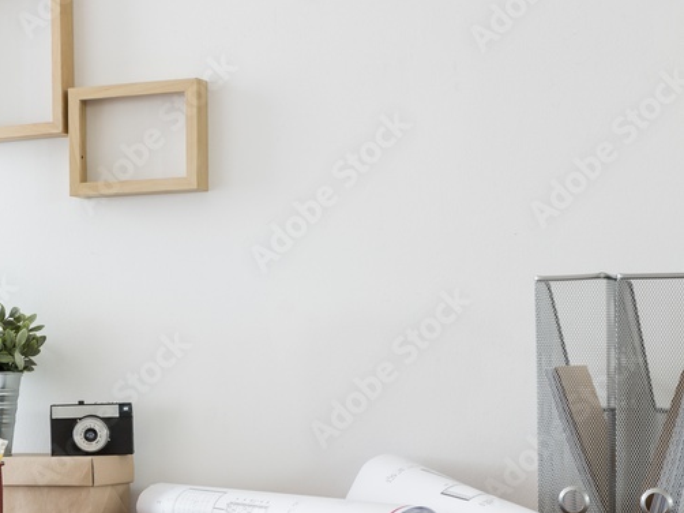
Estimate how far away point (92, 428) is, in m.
1.85
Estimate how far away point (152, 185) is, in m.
1.96
